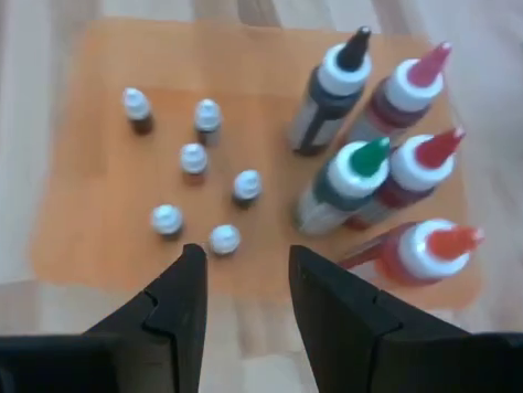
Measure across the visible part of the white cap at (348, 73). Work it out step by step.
Physical size ≈ 2.6 cm
Edges: (323, 61), (364, 81)
Size in the image = √((364 − 323)² + (81 − 61)²) = 46 px
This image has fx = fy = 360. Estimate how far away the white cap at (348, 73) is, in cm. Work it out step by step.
Depth = focal length × physical size ÷ size in the image = 360 × 2.6 ÷ 46 = 20.3 cm
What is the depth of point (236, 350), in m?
0.24
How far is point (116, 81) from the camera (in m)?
0.31
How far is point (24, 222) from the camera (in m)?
0.27
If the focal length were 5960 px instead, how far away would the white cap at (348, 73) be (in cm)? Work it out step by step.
Depth = focal length × physical size ÷ size in the image = 5960 × 2.6 ÷ 46 = 336.9 cm
